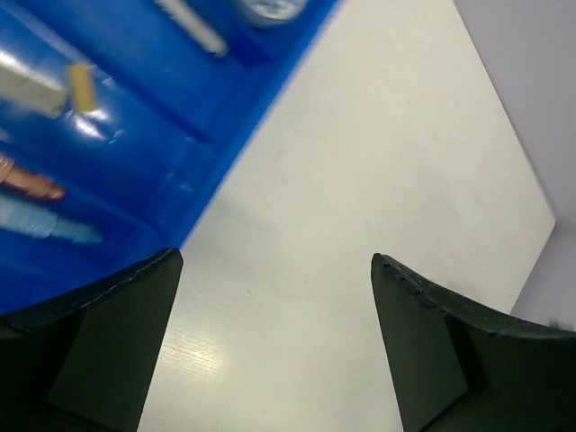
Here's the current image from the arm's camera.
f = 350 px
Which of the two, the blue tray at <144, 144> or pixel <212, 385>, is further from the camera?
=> pixel <212, 385>
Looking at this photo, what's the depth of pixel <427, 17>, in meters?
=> roughly 0.447 meters
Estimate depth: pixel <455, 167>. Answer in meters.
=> roughly 0.557 meters
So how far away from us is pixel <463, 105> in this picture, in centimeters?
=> roughly 52.9 centimeters
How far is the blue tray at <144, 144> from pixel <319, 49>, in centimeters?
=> roughly 20.9 centimeters
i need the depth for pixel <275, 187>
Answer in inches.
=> roughly 15.1 inches
